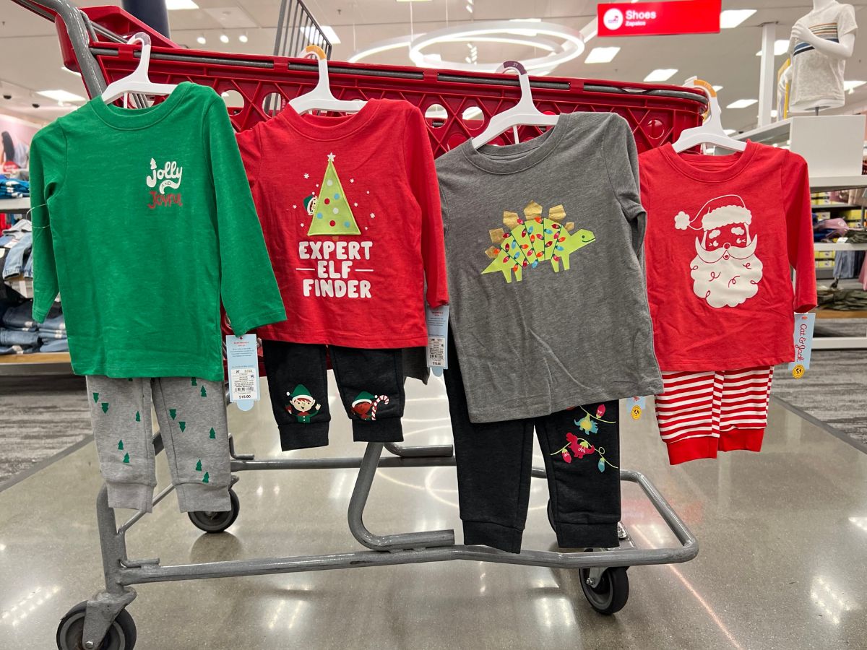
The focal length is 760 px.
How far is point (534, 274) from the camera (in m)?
0.99
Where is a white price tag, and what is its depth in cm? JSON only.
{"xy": [243, 370], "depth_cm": 93.2}
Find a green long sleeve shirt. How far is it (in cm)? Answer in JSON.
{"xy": [147, 235], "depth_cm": 93.5}
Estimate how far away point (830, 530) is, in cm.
141.8
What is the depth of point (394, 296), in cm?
96.1
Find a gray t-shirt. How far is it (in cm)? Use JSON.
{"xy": [548, 269], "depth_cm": 98.7}
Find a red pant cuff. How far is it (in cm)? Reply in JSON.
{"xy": [692, 449], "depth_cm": 112.4}
